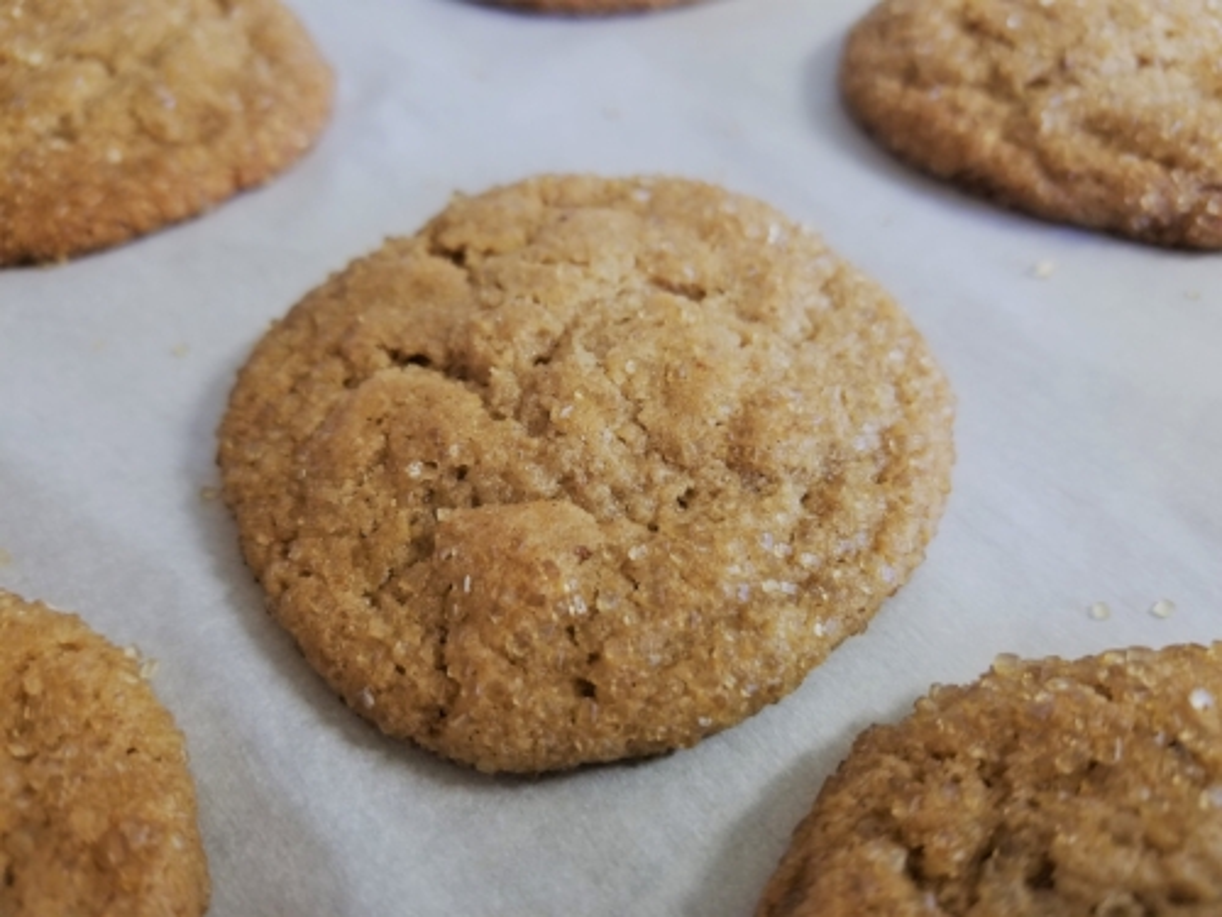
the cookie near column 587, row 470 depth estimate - 17.9 centimetres
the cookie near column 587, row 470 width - 7.3 centimetres
